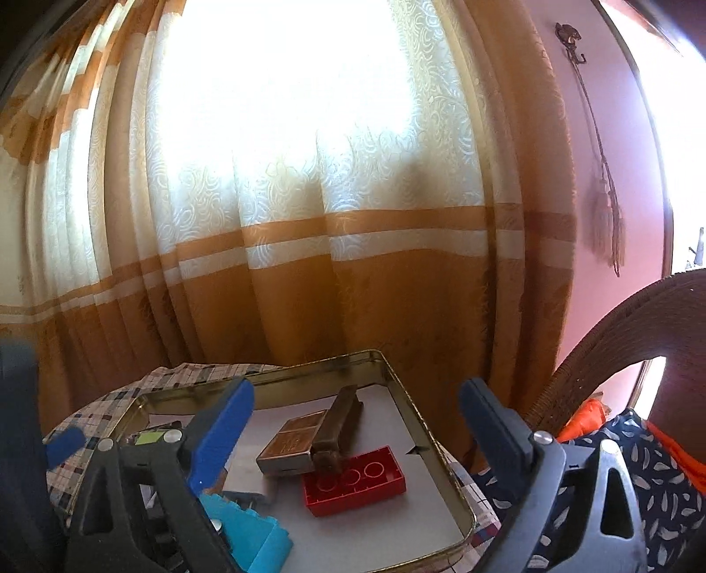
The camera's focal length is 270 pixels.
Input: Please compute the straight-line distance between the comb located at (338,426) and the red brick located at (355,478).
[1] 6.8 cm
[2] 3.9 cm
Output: 2
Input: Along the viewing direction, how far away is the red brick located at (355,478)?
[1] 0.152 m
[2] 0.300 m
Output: 1
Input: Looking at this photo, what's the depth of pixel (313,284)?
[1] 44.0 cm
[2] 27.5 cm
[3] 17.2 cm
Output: 1
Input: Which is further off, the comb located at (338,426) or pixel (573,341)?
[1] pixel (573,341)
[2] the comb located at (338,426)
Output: 1
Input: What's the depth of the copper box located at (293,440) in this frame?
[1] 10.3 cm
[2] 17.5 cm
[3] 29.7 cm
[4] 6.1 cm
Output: 2
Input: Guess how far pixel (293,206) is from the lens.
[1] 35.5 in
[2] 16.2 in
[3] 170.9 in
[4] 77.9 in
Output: 2
